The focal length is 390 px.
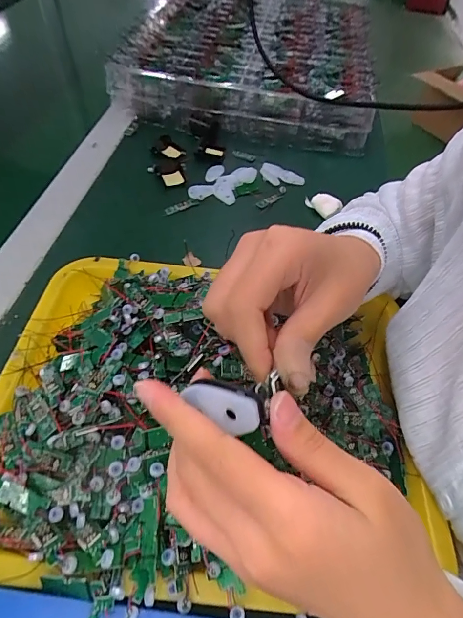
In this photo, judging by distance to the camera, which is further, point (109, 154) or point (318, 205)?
point (109, 154)

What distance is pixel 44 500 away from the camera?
251mm

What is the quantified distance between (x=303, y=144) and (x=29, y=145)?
0.91 metres

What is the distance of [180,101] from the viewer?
0.59m

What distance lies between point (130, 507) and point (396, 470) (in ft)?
0.62

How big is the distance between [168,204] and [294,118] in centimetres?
25.3

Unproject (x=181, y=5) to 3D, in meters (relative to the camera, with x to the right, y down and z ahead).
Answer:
(-0.103, -0.629, 0.809)

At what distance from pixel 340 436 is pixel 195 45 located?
678mm

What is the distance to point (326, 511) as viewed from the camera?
13.3 centimetres

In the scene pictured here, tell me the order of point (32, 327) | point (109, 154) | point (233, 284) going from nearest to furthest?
point (233, 284)
point (32, 327)
point (109, 154)

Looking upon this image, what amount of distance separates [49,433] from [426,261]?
322 mm

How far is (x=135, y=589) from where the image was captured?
22.4cm

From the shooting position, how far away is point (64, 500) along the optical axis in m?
0.25

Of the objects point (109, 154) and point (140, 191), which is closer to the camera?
point (140, 191)

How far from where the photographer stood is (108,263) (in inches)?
15.26

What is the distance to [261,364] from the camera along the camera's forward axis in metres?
0.17

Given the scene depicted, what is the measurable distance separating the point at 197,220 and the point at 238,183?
0.09 metres

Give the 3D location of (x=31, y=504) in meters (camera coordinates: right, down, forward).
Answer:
(-0.126, 0.123, 0.251)

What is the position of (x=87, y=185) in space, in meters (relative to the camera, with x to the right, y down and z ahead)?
(-0.198, -0.171, 0.544)

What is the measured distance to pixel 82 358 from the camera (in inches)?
11.86

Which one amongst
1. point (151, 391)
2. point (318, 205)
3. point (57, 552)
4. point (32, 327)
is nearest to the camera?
point (151, 391)

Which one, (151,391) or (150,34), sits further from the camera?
(150,34)

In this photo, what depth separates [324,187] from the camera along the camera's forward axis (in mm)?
608
